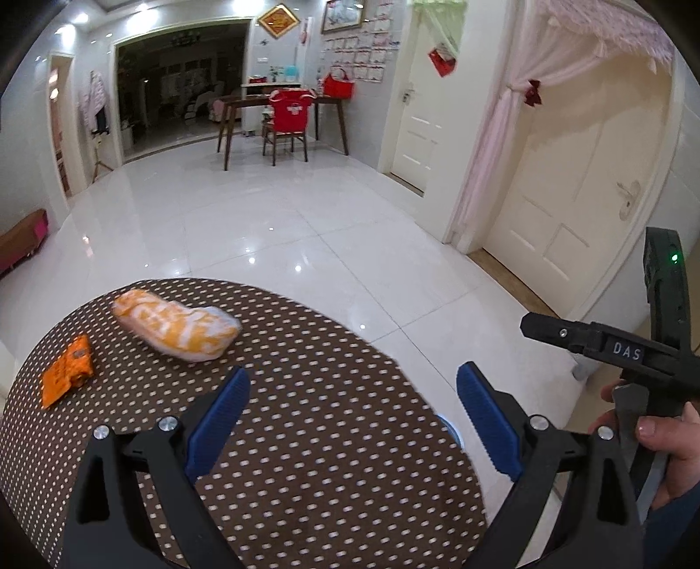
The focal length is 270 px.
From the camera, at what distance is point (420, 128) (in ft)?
6.813

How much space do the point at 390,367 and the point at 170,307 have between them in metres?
0.198

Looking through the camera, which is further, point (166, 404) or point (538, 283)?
point (538, 283)

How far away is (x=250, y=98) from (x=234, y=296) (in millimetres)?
2959

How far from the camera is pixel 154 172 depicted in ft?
7.432

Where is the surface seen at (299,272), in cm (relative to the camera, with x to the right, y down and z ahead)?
(-26.6, -9.7, 135.0)

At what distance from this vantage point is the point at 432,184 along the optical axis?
1.630 m

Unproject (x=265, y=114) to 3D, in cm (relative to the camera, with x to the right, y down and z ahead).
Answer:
(-114.0, -235.3, 290.1)

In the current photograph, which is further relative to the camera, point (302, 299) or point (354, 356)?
point (302, 299)

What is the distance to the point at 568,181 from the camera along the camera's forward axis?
1073mm

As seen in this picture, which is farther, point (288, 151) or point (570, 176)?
point (288, 151)

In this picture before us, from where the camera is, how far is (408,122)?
2.150m

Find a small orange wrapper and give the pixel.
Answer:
(65, 377)

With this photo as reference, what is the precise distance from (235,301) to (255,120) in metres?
4.059

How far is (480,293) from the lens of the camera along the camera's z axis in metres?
1.438

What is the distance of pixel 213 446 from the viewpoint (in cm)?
7.0

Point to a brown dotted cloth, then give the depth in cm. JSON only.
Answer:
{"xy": [306, 459], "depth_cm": 16.3}

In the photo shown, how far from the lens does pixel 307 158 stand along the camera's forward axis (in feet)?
8.563

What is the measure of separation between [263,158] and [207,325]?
2982mm
